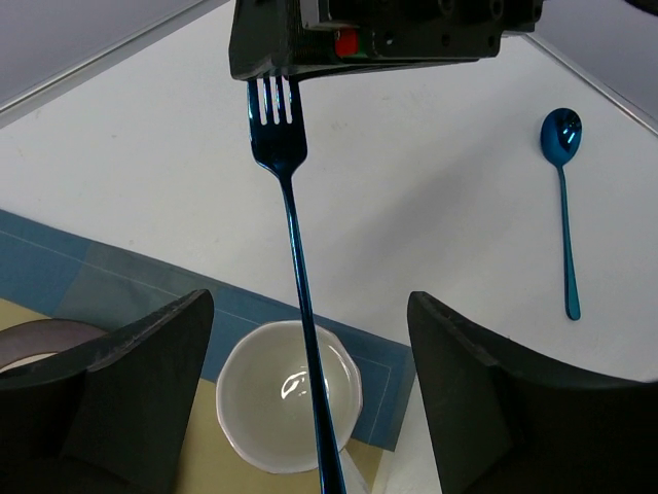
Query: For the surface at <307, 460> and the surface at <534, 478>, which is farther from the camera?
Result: The surface at <307, 460>
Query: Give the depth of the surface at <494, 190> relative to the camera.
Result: ~0.388 m
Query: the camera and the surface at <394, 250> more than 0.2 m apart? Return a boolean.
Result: True
